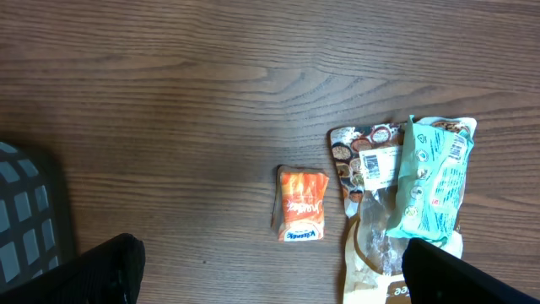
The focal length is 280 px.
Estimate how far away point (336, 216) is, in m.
0.31
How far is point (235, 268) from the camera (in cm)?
31.4
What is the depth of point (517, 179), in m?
0.32
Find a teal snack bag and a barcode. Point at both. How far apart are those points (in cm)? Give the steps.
Teal snack bag: at (437, 143), depth ≈ 26.2 cm
Barcode: at (369, 160), depth ≈ 27.6 cm
Offset across the image ≈ 6.3 cm
Depth offset = 27.6 - 26.2 = 1.4 cm
Total distance = √(offset across the image² + depth offset²) = √(6.3² + 1.4²) = 6.5 cm
